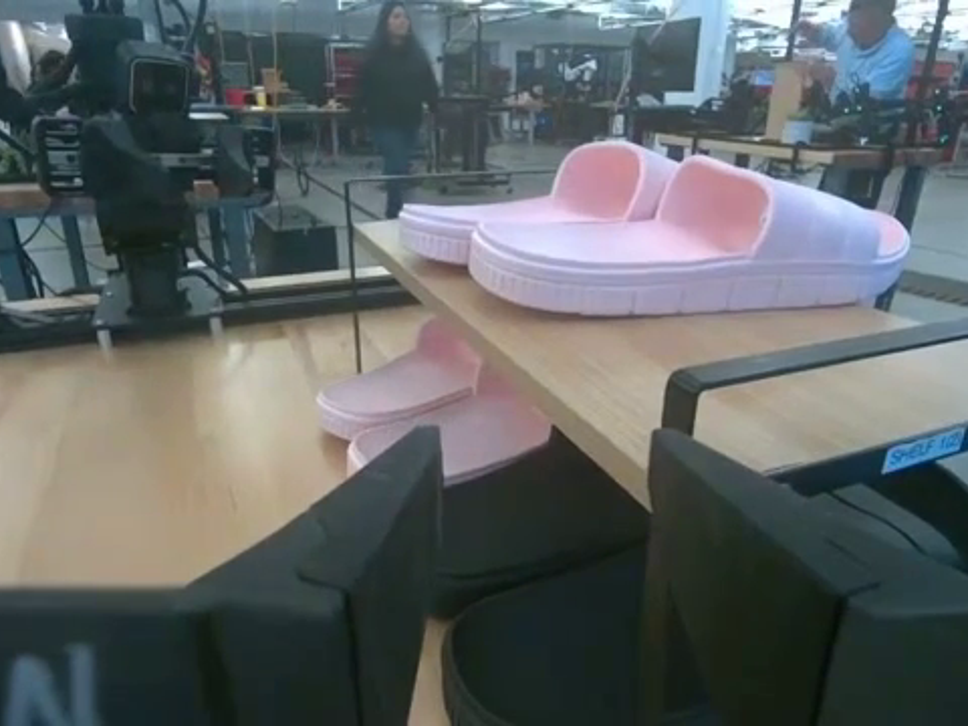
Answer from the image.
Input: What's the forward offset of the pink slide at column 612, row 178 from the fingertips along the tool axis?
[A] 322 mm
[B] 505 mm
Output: [A]
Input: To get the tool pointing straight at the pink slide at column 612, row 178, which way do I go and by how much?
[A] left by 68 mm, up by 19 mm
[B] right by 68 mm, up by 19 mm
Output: [B]
